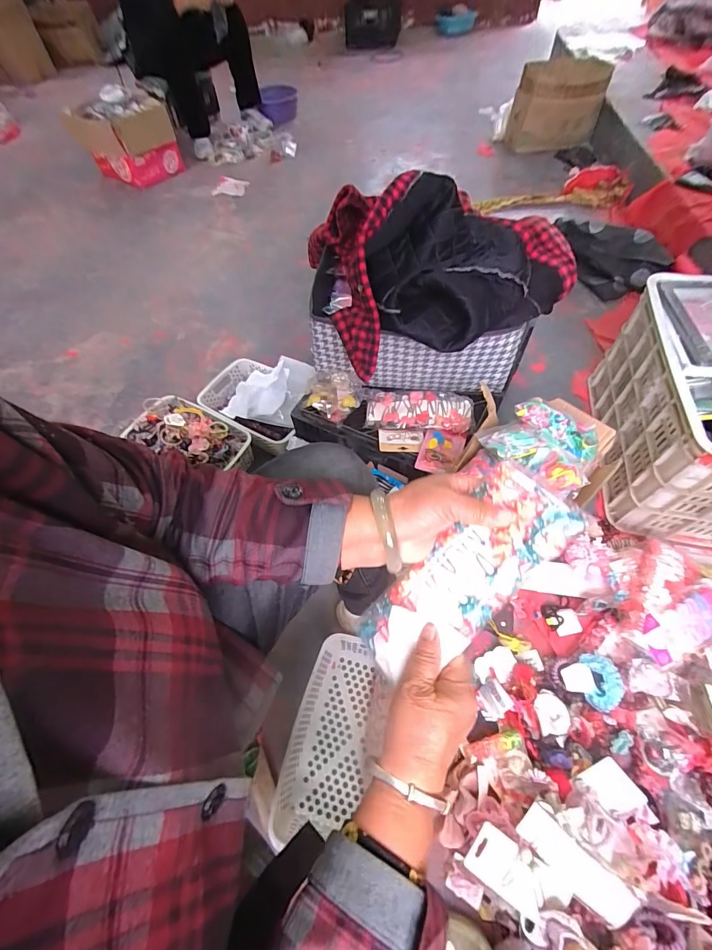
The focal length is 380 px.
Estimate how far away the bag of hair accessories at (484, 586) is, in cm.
33.7
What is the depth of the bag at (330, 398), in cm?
81.6
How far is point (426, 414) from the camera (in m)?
0.785
